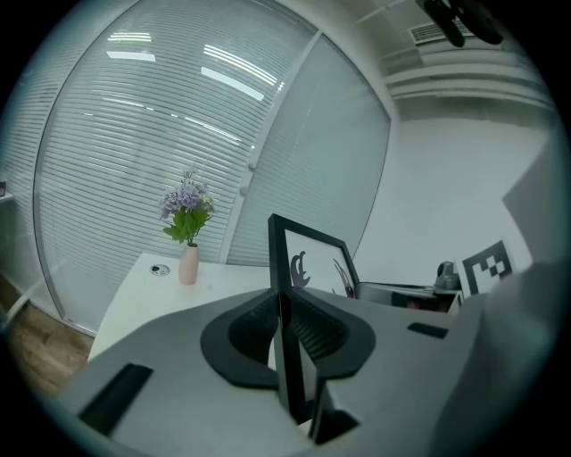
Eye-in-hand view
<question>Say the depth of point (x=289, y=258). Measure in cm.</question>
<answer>Around 13.8 centimeters.</answer>
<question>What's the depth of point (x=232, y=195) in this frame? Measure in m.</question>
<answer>I'd estimate 0.504 meters.</answer>
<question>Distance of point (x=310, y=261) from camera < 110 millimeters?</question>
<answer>no</answer>
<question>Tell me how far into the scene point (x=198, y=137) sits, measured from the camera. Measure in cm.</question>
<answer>Estimated at 37.9 centimeters.</answer>
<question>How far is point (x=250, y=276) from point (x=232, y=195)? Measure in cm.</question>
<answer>Around 33.6 centimeters.</answer>
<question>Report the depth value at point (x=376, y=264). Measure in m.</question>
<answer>Point (x=376, y=264) sits about 1.028 meters away.</answer>
